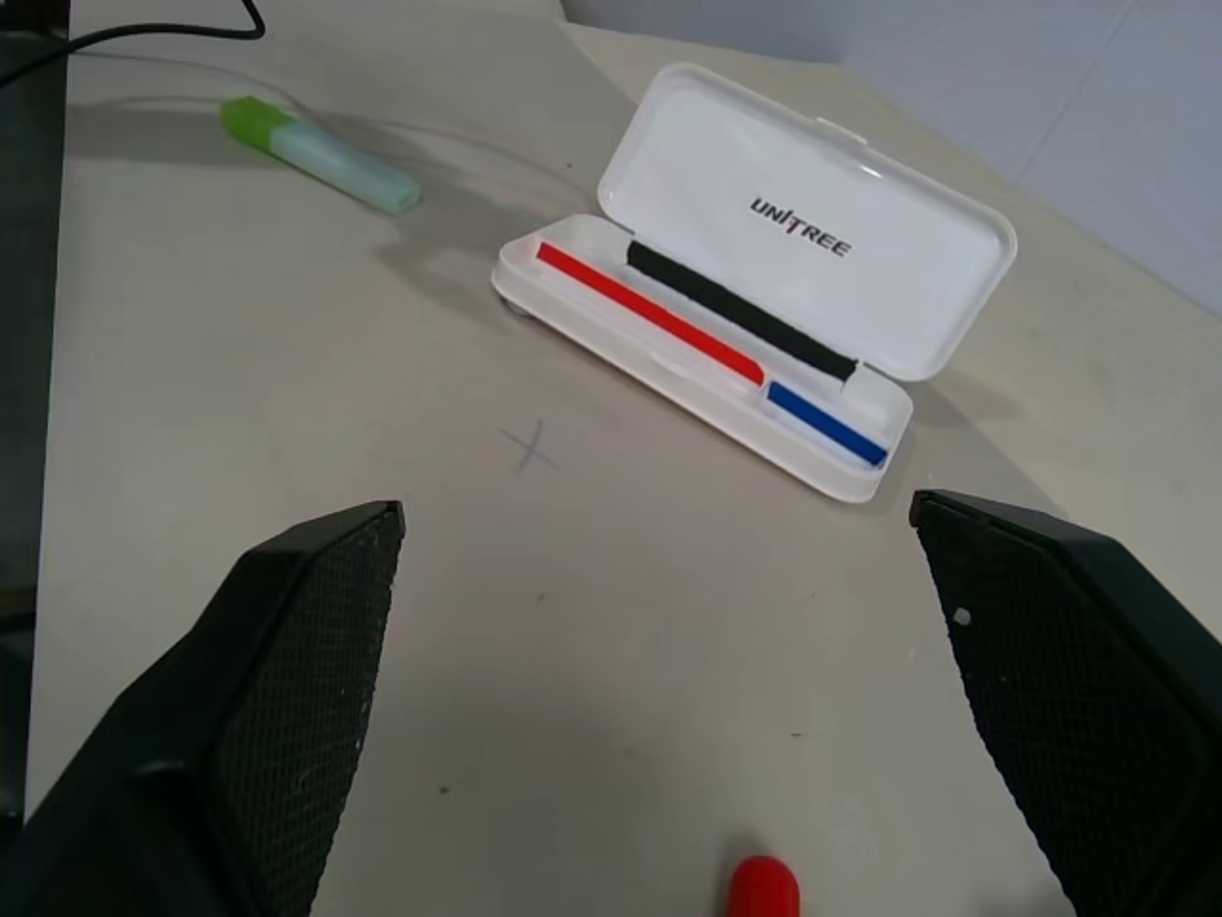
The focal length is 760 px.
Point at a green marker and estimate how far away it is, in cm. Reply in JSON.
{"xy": [256, 123], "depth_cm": 38.7}
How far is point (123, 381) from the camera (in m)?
0.268
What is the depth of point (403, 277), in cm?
35.5
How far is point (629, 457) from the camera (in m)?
0.300
